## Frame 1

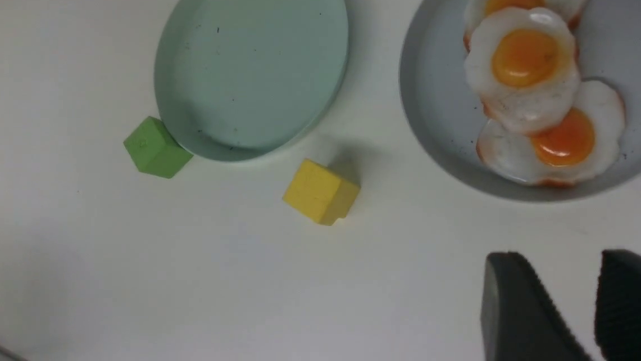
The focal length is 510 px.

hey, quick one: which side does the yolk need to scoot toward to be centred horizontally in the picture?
Left.

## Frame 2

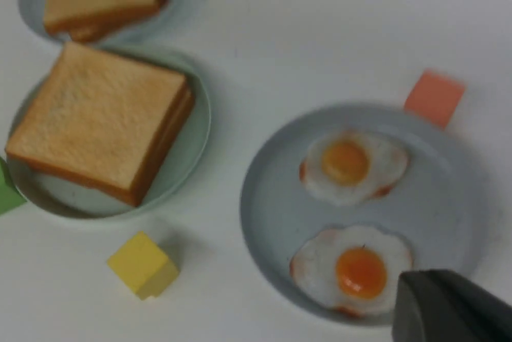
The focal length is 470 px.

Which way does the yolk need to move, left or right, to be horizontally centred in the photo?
Left.

